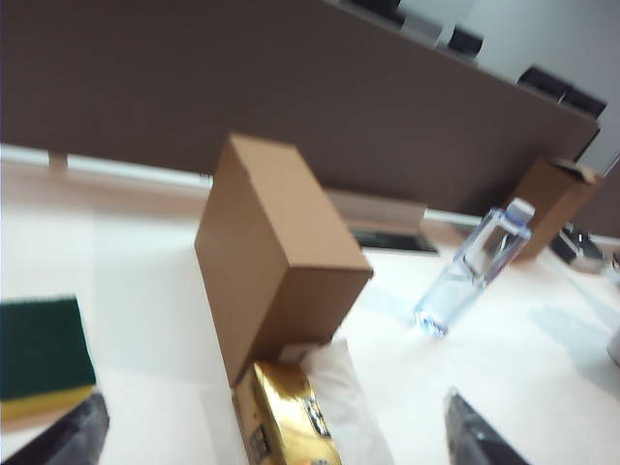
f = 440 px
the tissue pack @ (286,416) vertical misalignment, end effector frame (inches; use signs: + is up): -9.5
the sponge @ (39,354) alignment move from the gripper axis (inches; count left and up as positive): [8.8, -7.2]
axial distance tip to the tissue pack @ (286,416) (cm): 19.1
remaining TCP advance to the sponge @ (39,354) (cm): 20.3
